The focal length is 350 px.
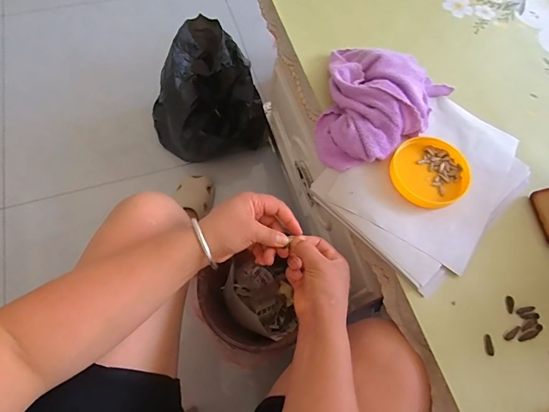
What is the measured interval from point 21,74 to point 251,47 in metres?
0.84

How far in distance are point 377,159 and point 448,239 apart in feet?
0.43

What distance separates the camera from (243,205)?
41.2 centimetres

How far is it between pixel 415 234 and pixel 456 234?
0.05 meters

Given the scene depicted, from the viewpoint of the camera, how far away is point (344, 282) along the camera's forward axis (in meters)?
0.39

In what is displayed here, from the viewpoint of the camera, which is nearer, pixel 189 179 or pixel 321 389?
pixel 321 389

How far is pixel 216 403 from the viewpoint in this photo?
0.92m

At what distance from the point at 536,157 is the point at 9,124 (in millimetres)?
1466

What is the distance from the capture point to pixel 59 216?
3.238 feet

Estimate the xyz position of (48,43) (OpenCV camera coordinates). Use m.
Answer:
(-0.833, -0.600, 1.272)

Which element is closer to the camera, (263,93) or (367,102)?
(367,102)

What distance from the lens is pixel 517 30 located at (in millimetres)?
604

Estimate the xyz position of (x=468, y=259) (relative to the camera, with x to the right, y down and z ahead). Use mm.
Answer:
(235, 64, 418)

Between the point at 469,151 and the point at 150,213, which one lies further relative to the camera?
the point at 469,151

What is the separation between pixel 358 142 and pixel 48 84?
1314 mm

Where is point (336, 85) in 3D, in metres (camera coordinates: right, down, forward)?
(0.086, -0.166, 0.476)

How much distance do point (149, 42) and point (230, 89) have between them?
795 millimetres

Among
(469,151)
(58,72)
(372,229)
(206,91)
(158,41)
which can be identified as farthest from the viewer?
(158,41)

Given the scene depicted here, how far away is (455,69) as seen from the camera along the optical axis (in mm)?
581

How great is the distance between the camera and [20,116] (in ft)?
3.97

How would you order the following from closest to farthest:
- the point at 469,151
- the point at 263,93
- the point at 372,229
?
the point at 372,229, the point at 469,151, the point at 263,93

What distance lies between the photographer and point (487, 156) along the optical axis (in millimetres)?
476

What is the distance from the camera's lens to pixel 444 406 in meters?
0.39
